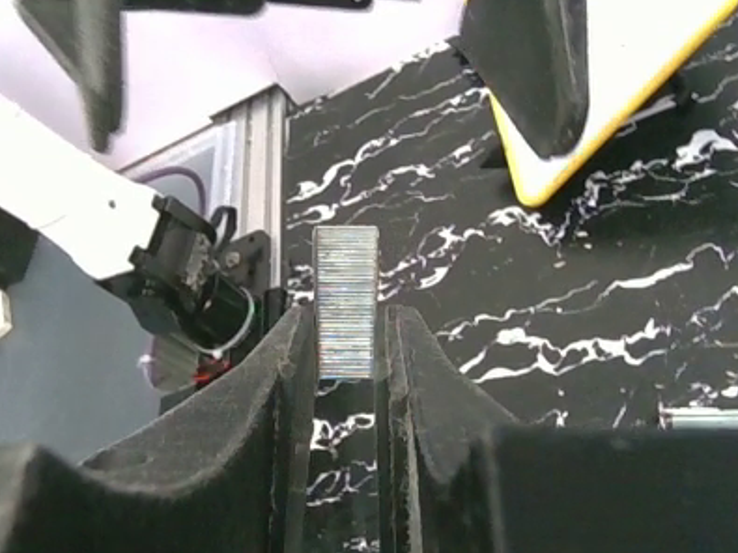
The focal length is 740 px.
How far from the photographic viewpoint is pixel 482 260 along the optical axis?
22.17 inches

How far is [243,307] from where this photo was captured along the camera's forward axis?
24.72 inches

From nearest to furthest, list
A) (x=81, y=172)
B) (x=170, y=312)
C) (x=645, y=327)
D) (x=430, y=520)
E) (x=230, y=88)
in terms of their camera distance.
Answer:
(x=430, y=520)
(x=645, y=327)
(x=81, y=172)
(x=170, y=312)
(x=230, y=88)

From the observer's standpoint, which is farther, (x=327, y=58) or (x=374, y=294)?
(x=327, y=58)

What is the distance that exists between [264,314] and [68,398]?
238 mm

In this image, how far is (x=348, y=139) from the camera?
2.375 ft

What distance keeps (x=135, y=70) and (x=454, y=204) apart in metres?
0.419

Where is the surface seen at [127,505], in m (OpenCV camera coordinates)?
(-0.014, 0.013, 0.044)

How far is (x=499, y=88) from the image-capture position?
0.570 feet

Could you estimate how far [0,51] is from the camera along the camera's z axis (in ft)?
2.534

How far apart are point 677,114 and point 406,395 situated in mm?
519

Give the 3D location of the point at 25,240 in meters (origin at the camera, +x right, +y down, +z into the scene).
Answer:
(-0.419, -0.045, 0.902)

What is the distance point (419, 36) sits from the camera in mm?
781

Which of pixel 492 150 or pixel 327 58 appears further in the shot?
pixel 327 58

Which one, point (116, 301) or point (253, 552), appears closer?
point (253, 552)

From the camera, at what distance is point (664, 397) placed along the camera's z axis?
1.448 ft

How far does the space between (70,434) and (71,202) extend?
293 mm

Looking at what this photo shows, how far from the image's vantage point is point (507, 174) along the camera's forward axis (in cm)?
59.5

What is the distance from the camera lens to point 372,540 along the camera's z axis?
0.491 metres

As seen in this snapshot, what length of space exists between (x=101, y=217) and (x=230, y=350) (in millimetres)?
174

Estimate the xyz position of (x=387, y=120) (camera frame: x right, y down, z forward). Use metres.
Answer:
(0.018, -0.152, 0.709)

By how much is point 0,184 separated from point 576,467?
514mm

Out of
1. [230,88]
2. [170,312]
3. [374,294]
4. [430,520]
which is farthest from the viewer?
[230,88]
